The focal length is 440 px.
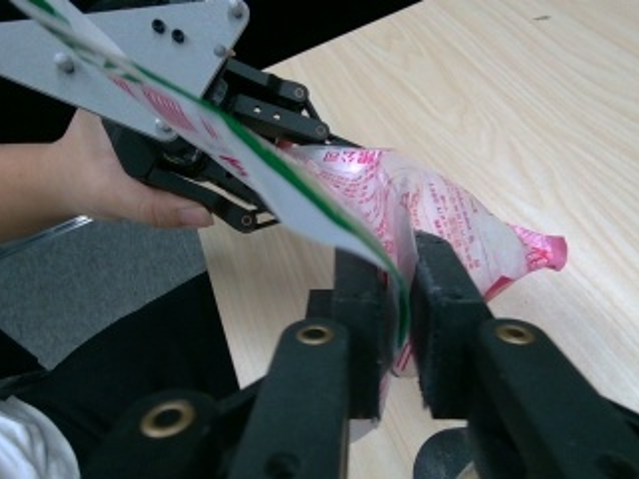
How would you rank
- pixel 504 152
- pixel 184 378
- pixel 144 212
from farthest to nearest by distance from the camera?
pixel 184 378 > pixel 504 152 > pixel 144 212

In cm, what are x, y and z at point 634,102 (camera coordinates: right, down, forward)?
(25.0, -10.9, 32.5)

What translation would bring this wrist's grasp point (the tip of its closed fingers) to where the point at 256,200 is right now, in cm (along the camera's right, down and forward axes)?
(-4.8, -2.6, 10.9)

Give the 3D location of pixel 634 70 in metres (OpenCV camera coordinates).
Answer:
(0.263, -0.142, 0.342)

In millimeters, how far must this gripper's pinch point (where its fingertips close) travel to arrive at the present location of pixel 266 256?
228

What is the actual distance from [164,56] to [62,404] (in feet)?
1.123

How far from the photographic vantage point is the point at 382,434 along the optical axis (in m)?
0.243

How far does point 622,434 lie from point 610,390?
0.732ft

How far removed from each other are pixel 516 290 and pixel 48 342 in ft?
3.939

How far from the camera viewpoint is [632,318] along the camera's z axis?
0.240 m

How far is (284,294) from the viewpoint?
1.016ft

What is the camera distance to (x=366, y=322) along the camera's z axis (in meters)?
0.075

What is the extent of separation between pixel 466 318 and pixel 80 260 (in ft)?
4.515

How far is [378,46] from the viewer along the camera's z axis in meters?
0.446

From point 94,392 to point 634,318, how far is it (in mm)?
415

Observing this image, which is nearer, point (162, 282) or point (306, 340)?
point (306, 340)

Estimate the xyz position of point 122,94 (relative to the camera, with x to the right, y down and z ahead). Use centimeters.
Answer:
(-6.8, -5.1, 15.6)

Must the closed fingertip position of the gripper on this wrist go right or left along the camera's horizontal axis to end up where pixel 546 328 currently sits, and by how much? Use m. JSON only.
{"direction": "right", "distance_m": 0.119}

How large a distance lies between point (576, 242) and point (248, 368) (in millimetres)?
230

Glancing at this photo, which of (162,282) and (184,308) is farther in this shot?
(162,282)

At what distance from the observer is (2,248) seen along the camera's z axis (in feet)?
4.458

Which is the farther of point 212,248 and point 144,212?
point 212,248

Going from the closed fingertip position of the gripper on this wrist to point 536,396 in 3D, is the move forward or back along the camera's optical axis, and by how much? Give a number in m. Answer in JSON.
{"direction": "back", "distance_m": 0.057}

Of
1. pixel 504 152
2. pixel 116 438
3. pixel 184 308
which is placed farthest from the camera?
pixel 184 308

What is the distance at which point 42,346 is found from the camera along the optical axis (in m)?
1.130

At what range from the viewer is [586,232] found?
10.87 inches

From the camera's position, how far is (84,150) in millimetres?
233
